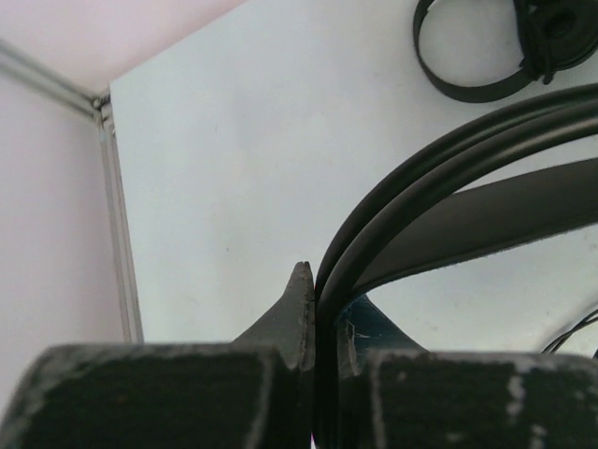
Operator: Of point <433, 333> and point <415, 25>, which is a longer way from the camera? Answer in a sentence.
Robot: Point <415, 25> is deeper.
Operator: Distance of point <69, 114> from camera < 11 inches? Answer yes or no.
Robot: no
Operator: Tell me the distance from the viewpoint to point <69, 310>. Round it. Tell me briefly.
Robot: 21 inches, roughly.
Operator: Depth estimate for point <60, 99>, please. Round it. Tell me briefly.
Robot: Around 25 inches.
Operator: Distance from camera: which is greater, point <430, 221> or point <495, 260>? Answer in a sentence.
Robot: Point <495, 260>, it's more distant.
